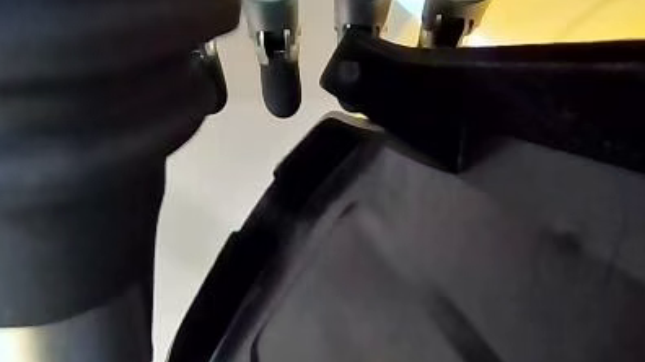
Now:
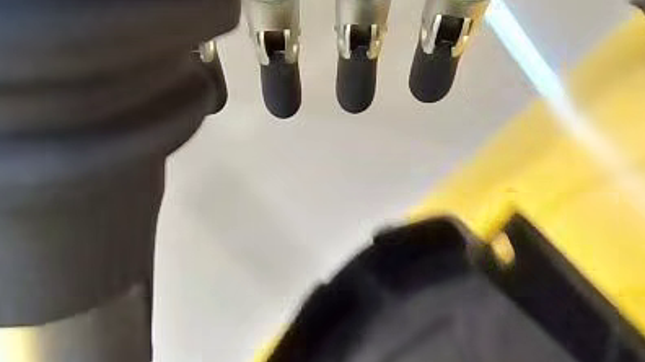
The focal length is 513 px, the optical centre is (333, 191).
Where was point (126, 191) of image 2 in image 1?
on the gripper
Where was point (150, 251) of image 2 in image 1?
on the gripper
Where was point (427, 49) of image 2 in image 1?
on the gripper
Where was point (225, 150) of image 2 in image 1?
hidden
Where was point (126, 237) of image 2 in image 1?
on the gripper
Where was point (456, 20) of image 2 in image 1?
on the gripper
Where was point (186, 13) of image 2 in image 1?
on the gripper
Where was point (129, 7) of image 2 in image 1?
on the gripper
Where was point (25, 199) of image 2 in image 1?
on the gripper
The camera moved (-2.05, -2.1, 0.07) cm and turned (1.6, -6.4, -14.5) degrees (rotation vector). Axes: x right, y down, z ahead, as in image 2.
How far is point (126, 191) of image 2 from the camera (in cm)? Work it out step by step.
Match in image 1: it moves with the camera, so can't triangulate
Depth ~ 5.6 cm
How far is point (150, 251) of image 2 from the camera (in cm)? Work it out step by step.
Match in image 1: it moves with the camera, so can't triangulate
Depth ~ 6.6 cm
